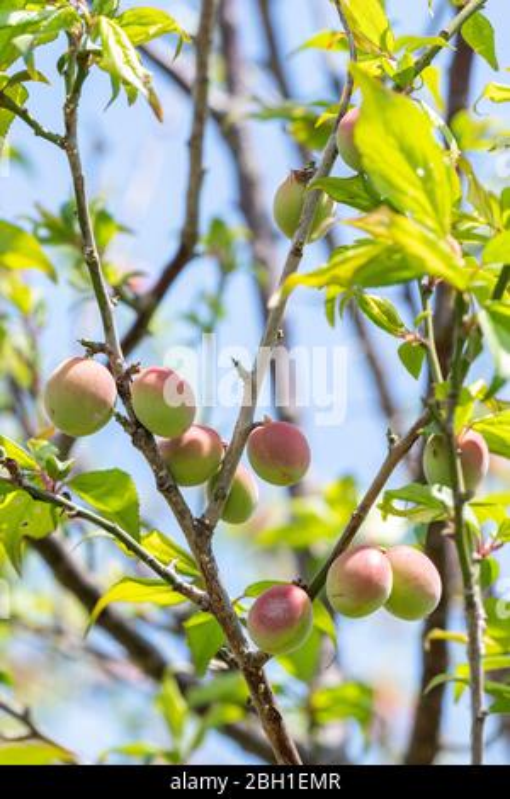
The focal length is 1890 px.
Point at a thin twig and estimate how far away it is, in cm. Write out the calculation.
Position in the image: (464, 549)
Opposite edges: (458, 294), (478, 764)
Size in the image = sqrt((478 - 458)**2 + (764 - 294)**2) = 470 px
Actual size ~ 17.5 cm
Depth = focal length * actual size / size in the image = 1890 * 17.5 / 470 = 70.4 cm
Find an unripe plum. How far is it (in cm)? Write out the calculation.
Position in the image: (80, 396)
Opposite edges: (73, 436), (85, 357)
Size in the image = sqrt((85 - 73)**2 + (436 - 357)**2) = 80 px
Actual size ~ 3.2 cm
Depth = focal length * actual size / size in the image = 1890 * 3.2 / 80 = 75.6 cm
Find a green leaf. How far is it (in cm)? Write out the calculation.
Position in the image: (405, 157)
Opposite edges: (357, 68), (446, 233)
Size in the image = sqrt((446 - 357)**2 + (233 - 68)**2) = 187 px
Actual size ~ 6.6 cm
Depth = focal length * actual size / size in the image = 1890 * 6.6 / 187 = 66.7 cm
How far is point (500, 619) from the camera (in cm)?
87.1
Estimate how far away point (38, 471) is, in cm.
80.0
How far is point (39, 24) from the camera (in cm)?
74.2
